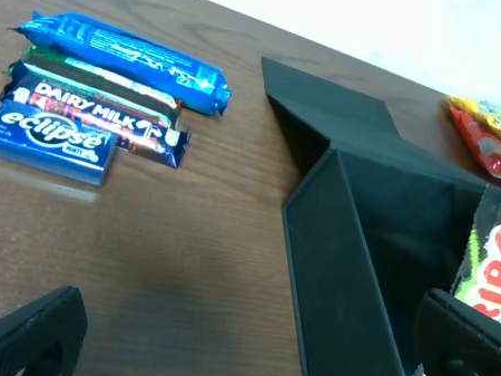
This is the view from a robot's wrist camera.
Input: How far off is the blue wrapper at (30,137) from the hand's fingertips?
Output: around 20.7 cm
Input: How far off is the shiny blue foil packet at (68,32) from the hand's fingertips?
Output: around 29.0 cm
